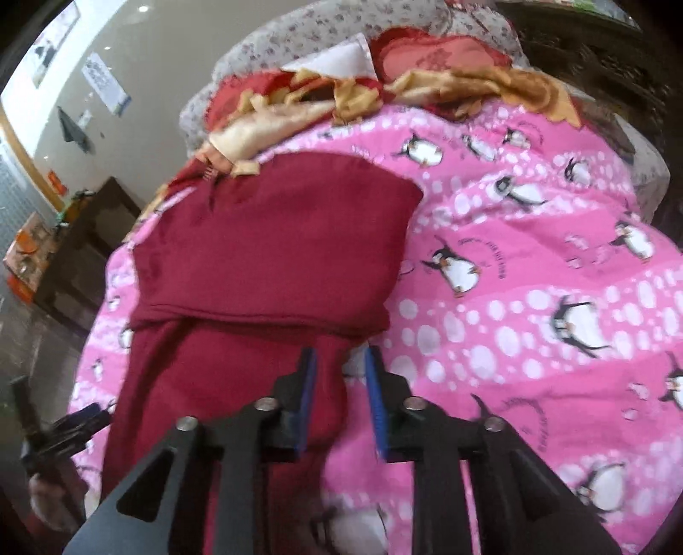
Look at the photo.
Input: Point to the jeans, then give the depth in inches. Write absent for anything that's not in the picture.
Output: absent
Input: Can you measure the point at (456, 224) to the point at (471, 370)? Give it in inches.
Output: roughly 5.2 inches
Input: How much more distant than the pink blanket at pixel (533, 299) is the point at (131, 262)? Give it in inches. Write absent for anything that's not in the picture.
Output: 9.9 inches.
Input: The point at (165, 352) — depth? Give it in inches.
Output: Depth: 9.5 inches.
